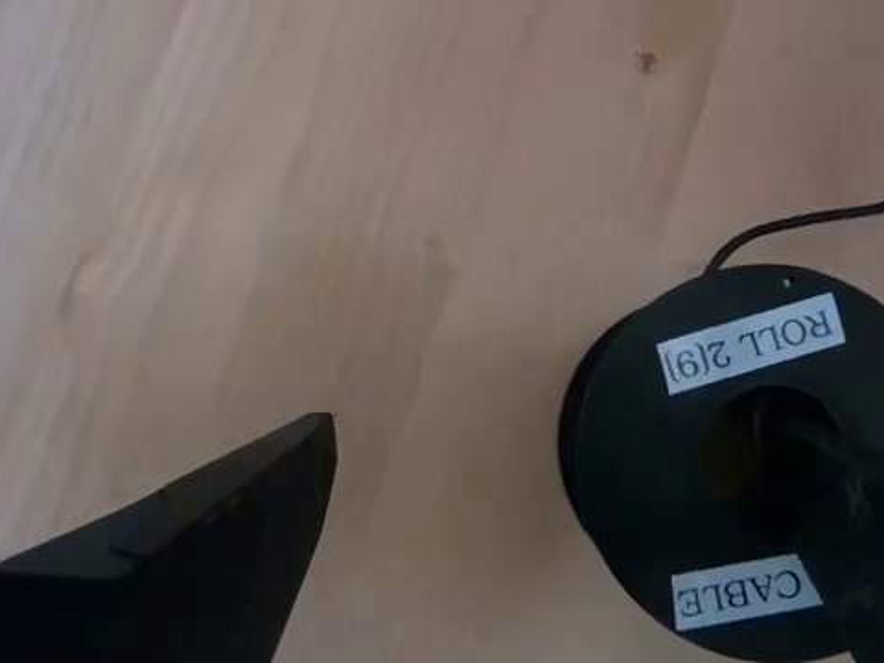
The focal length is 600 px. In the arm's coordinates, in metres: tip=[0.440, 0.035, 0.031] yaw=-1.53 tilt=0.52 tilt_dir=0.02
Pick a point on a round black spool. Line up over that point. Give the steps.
Round black spool: pixel (768, 463)
Where the gripper would land: (540, 440)
Offset right in the image ≈ 0.037 m
Offset up in the image ≈ -0.004 m
Image right, in the arm's axes = (cos(yaw), sin(yaw)) = (cos(-1.53), sin(-1.53)) = (0.041, -0.999)
Image up, in the arm's axes = (-sin(yaw), cos(yaw)) = (0.999, 0.041)
Move = offset right · image right + offset up · image up = 0.037 · (0.041, -0.999) + (-0.004) · (0.999, 0.041) = (-0.002, -0.037) m
New position = tip + move = (0.440, 0.035) + (-0.002, -0.037) = (0.438, -0.002) m
Distance to move = √((-0.002)² + (-0.037)²) = 0.037 m
Lined up to begin with (within 0.02 m)? 0.037 ≥ 0.02, so no
